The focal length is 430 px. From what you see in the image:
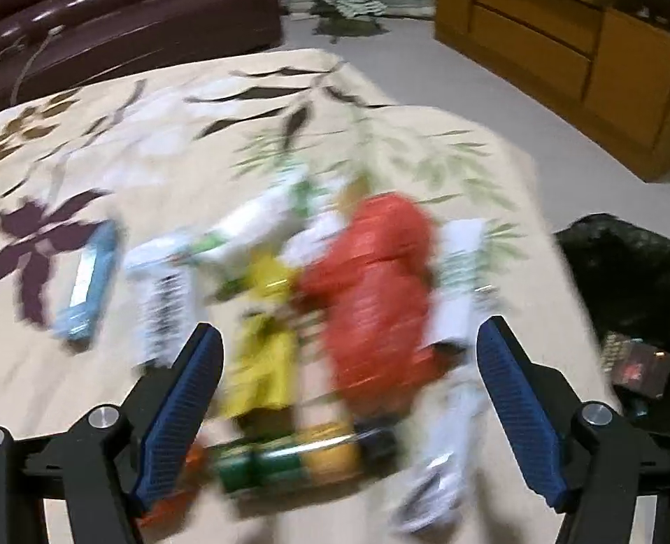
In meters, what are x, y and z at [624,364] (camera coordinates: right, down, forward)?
(0.296, 0.105, 0.365)

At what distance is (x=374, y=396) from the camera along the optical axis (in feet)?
0.518

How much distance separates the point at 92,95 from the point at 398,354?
0.492m

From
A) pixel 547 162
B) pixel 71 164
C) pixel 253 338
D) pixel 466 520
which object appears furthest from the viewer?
pixel 547 162

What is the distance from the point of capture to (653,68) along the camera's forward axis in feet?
3.005

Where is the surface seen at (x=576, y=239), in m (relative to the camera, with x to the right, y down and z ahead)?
(0.238, -0.027, 0.376)

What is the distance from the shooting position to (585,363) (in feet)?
0.571

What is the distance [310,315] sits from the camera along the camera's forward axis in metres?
0.206

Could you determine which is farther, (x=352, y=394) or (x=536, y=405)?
(x=352, y=394)

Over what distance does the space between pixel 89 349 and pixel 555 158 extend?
1.419m

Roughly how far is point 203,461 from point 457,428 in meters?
0.101

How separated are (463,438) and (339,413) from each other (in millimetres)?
53

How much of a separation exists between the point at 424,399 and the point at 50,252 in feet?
0.790

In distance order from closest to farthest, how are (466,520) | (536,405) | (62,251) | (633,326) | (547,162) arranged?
1. (536,405)
2. (466,520)
3. (62,251)
4. (633,326)
5. (547,162)

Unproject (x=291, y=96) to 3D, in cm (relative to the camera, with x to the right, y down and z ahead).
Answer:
(-4.2, -16.3, 37.7)

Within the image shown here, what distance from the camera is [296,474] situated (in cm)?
13.9

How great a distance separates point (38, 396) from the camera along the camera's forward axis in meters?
0.174

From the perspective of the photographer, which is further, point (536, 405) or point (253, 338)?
point (253, 338)

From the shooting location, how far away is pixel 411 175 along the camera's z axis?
0.267m

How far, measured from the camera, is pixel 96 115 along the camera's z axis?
38.8cm

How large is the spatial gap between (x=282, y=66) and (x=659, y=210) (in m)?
1.246

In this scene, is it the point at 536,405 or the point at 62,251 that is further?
the point at 62,251

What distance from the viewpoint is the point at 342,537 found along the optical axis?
0.138 metres
